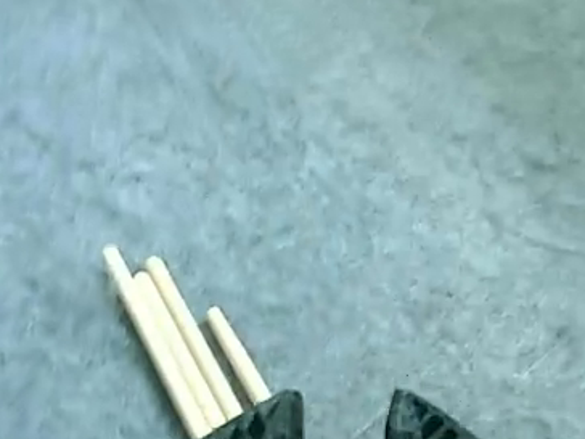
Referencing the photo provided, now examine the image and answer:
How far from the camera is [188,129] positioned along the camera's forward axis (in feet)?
0.902

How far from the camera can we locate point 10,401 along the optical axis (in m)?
0.219

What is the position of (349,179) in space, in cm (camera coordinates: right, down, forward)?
(2.1, -1.5, 26.7)

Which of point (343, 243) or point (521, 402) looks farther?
point (343, 243)

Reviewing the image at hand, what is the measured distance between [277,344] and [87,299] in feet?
0.204

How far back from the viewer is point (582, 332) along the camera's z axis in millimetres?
240

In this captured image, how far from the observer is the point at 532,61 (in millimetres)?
305

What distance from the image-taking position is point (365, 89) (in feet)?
0.954

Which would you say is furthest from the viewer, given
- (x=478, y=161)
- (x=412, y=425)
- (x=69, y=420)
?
(x=478, y=161)

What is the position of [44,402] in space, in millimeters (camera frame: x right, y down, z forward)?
(-74, 55, 219)

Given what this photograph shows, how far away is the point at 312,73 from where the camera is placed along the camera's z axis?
11.54 inches

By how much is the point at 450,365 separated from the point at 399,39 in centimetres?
14.4

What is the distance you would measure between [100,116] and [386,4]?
0.428ft

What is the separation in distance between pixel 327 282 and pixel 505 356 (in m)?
0.065

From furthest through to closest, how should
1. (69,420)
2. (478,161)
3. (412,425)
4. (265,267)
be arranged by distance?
(478,161)
(265,267)
(69,420)
(412,425)

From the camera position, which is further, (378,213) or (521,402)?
(378,213)

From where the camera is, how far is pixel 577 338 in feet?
0.783

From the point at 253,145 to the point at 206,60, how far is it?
0.045 meters

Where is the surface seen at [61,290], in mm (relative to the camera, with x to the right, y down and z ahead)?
(-74, 23, 238)

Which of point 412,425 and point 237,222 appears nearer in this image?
point 412,425

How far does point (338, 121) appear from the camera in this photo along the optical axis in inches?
11.08

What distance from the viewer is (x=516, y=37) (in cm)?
31.2

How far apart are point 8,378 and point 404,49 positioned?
195mm
